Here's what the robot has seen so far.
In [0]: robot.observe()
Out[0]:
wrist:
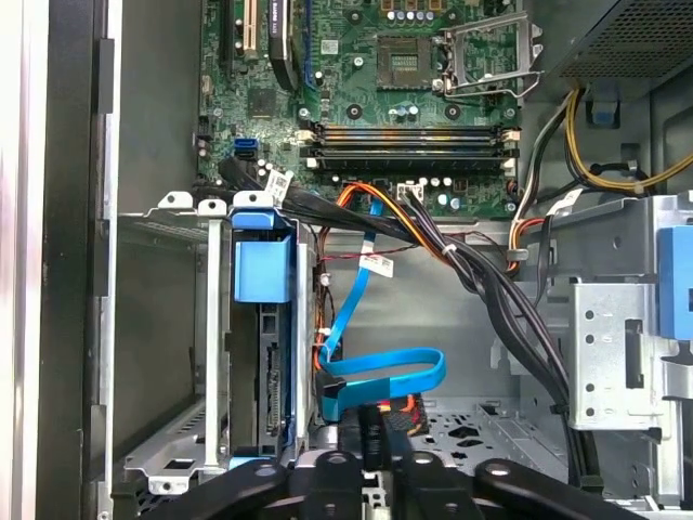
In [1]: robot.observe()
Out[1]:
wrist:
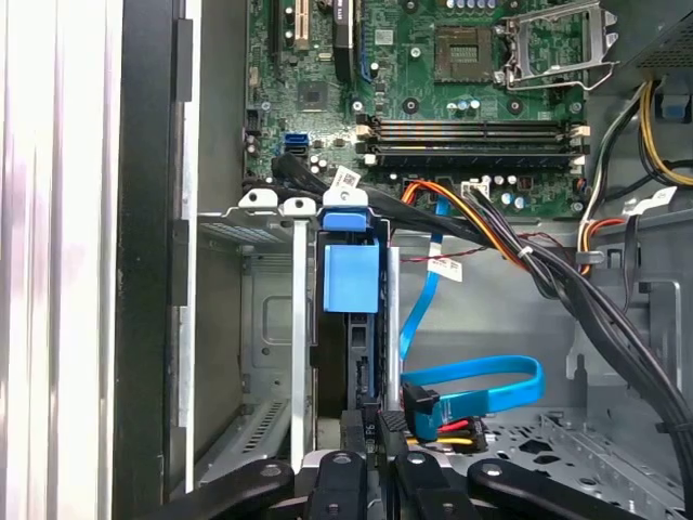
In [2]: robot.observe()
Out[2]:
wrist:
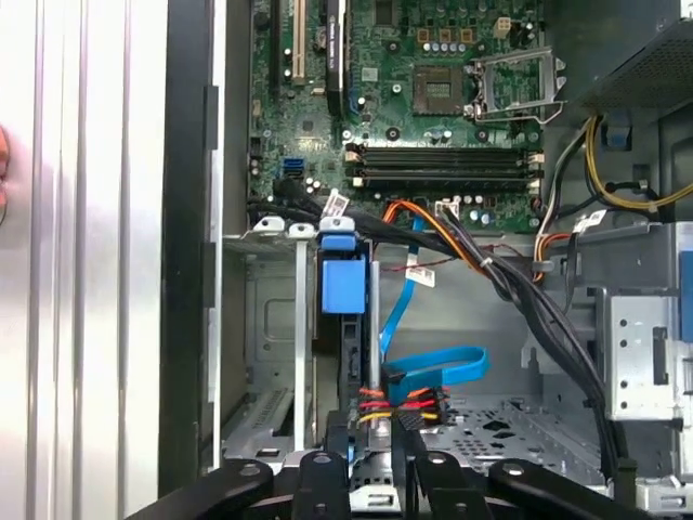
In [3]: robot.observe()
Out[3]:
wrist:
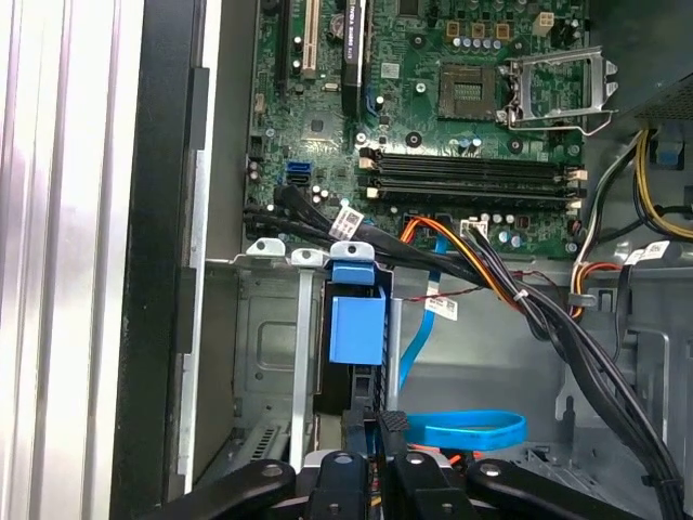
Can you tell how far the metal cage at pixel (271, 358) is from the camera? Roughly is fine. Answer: 13 inches.
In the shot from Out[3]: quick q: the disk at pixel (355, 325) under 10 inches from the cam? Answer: Yes.
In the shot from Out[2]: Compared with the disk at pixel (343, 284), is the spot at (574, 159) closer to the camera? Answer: No.
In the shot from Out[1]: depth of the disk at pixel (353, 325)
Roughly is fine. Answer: 7 inches.
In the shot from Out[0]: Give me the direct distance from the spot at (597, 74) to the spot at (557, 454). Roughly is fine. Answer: 10 inches.
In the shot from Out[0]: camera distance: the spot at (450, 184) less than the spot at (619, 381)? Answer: No.
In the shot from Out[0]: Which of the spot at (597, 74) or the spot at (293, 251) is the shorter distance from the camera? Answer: The spot at (293, 251).
